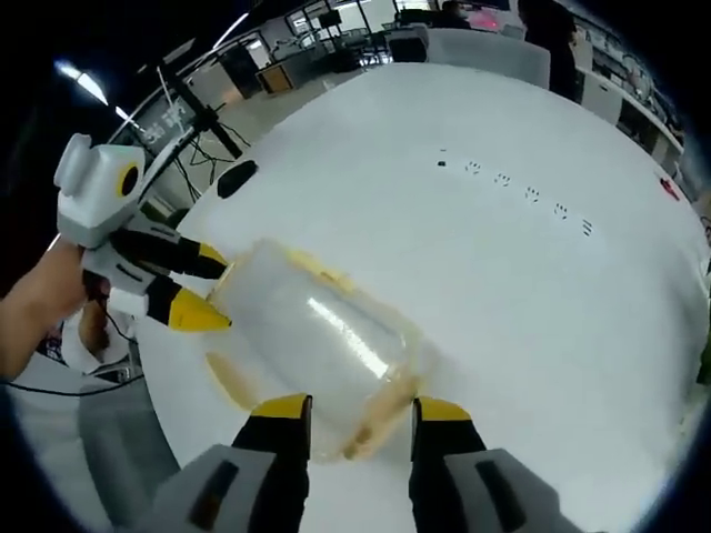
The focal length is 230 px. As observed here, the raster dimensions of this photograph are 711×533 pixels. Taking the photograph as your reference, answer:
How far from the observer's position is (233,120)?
2579mm

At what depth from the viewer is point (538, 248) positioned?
18.1 cm

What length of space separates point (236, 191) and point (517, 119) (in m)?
0.55

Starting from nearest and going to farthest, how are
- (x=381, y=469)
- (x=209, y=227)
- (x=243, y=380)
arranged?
(x=381, y=469)
(x=243, y=380)
(x=209, y=227)

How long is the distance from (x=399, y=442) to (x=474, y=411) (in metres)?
0.07

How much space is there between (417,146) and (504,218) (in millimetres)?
167

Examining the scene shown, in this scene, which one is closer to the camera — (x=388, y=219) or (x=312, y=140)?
(x=388, y=219)

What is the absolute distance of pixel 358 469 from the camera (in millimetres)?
156

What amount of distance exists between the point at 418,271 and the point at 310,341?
121mm

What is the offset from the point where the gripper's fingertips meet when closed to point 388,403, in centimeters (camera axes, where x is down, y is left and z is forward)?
(4.3, -1.4, 4.5)

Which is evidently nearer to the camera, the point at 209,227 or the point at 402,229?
the point at 402,229

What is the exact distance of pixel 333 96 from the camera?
478 millimetres

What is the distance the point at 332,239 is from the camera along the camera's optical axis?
0.855ft

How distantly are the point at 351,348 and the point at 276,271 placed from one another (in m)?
0.13

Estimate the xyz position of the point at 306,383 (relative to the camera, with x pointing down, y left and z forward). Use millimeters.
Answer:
(93, 48, 202)

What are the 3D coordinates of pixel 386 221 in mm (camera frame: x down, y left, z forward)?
(-68, -31, 248)

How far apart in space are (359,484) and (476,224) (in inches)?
10.69

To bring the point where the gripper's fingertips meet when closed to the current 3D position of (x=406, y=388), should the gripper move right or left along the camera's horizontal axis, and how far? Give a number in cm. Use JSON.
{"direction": "right", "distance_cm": 2.8}

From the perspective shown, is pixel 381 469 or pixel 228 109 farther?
pixel 228 109

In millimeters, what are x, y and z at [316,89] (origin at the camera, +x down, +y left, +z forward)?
(-2822, 601, 2492)

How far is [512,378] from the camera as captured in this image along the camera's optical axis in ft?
0.49

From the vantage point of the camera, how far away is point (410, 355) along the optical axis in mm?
185

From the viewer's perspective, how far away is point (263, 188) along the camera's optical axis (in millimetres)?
361

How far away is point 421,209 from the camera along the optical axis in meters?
0.24

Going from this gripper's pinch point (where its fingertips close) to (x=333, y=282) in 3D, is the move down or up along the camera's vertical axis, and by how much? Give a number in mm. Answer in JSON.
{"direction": "up", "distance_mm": 56}

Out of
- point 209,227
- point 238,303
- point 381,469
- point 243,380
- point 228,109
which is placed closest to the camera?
point 381,469

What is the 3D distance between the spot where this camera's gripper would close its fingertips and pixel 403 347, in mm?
68
